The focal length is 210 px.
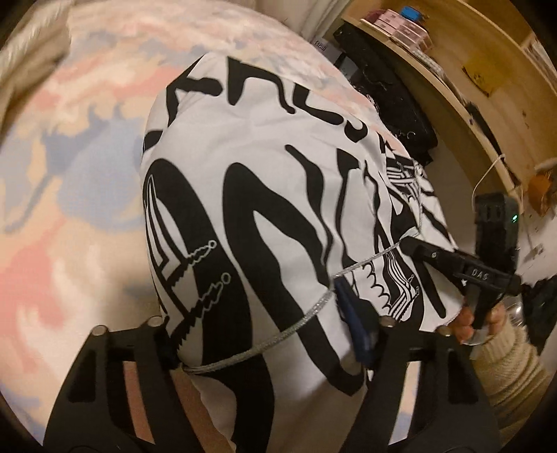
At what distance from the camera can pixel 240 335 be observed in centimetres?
7.1

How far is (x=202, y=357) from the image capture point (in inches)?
2.69

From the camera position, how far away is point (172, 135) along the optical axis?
0.097 metres

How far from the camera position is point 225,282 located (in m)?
0.077

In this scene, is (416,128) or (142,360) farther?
(416,128)

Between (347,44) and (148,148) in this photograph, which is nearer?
(148,148)

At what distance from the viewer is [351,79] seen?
97.4 centimetres

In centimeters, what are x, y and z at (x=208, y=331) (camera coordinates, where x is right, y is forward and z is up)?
(-2.5, 7.1, -4.2)

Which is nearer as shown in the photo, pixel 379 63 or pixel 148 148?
pixel 148 148

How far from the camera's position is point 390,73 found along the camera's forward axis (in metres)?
0.767

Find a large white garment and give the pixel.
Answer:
[261, 157]

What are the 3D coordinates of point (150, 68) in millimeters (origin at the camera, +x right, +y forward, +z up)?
(-189, 223, 231)

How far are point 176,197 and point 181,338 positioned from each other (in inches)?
2.36

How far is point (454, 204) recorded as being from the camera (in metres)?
0.886

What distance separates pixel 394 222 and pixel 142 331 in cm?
21.3

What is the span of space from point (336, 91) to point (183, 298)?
0.580m

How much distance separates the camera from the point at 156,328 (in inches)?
2.77

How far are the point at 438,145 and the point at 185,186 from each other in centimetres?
128.9
